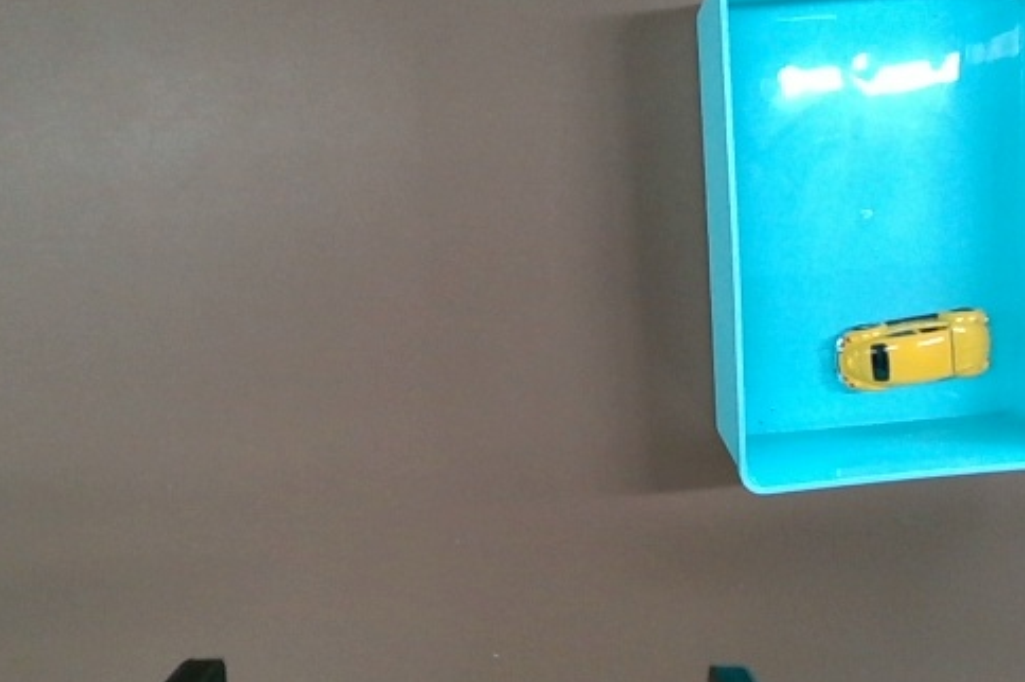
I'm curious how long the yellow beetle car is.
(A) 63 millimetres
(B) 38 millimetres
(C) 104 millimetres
C
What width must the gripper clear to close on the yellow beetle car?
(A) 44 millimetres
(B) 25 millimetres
A
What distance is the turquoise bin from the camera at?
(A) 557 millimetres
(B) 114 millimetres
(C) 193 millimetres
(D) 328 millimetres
A
